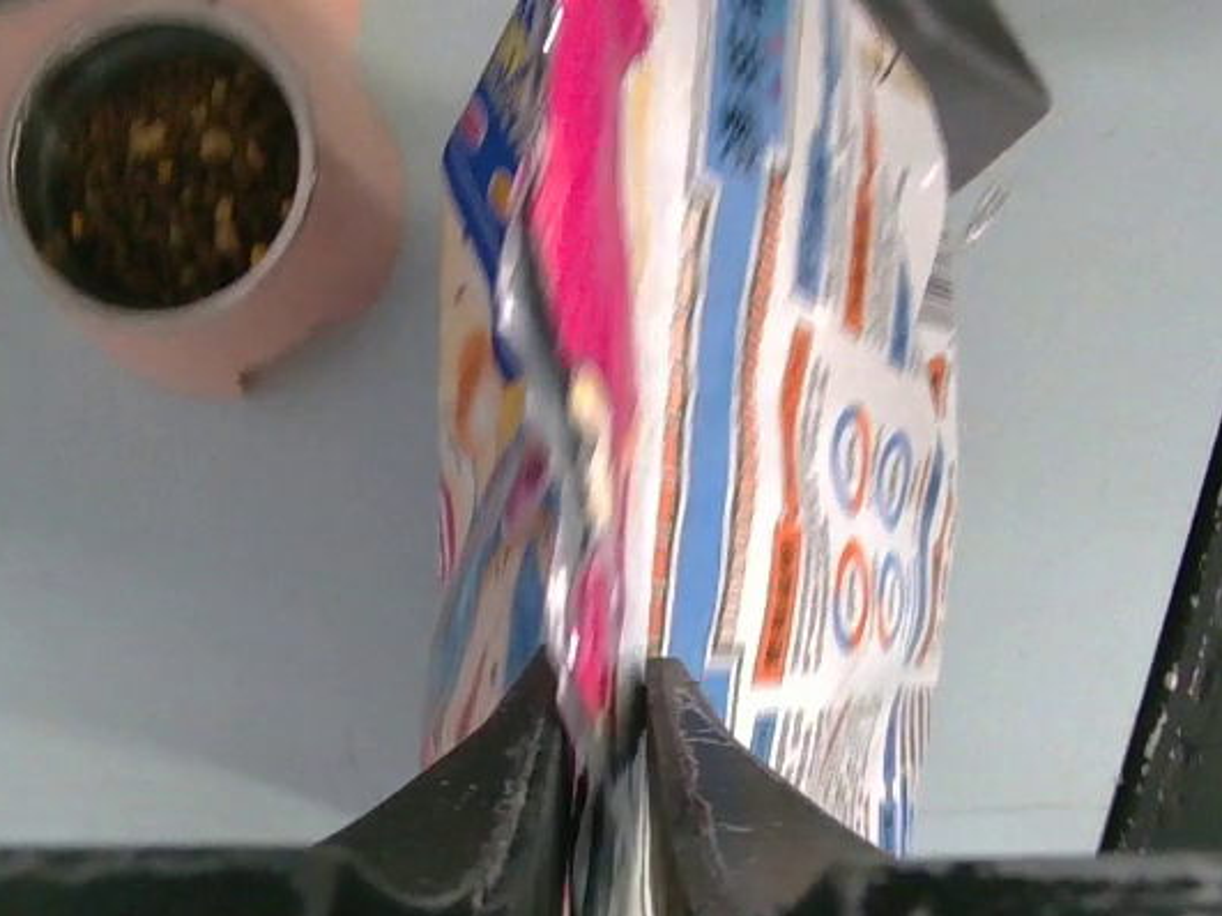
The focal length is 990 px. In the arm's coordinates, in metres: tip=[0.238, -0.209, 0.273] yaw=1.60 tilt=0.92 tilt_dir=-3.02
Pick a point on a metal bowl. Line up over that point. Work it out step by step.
Metal bowl: at (111, 51)
Going straight down, the gripper lands at: (607, 672)
Gap right in the picture ≈ -0.231 m
Gap up in the picture ≈ 0.231 m
Picture right, in the arm's axes = (cos(yaw), sin(yaw)) = (cos(1.60), sin(1.60)) = (-0.029, 1.000)
Picture up, in the arm's axes = (-sin(yaw), cos(yaw)) = (-1.000, -0.029)
Move = gap right * picture right + gap up * picture up = -0.231 * (-0.029, 1.000) + 0.231 * (-1.000, -0.029) = (-0.224, -0.238) m
Target = tip + move = (0.238, -0.209) + (-0.224, -0.238) = (0.014, -0.447) m
Length of the move = sqrt((-0.224)^2 + (-0.238)^2) = 0.327 m
Lined up before the move (within 0.02 m)? 0.327 >= 0.02, so no
